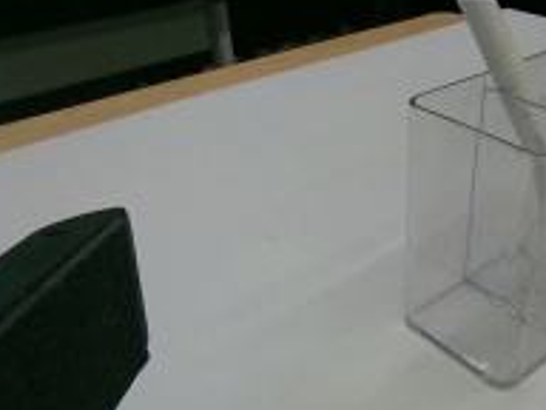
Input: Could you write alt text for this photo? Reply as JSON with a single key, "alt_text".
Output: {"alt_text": "A clear plastic holder with a pale stick in it and a dark block-like object on a white tabletop."}
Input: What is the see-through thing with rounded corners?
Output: It is a clear, open-topped plastic container, like a pen holder.
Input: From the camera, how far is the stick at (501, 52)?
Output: 23.1 centimeters.
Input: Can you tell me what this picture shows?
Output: A white surface with a light brown edge holds a transparent container with a pale rod in it on the right, while a dark, angular object sits at the lower left.
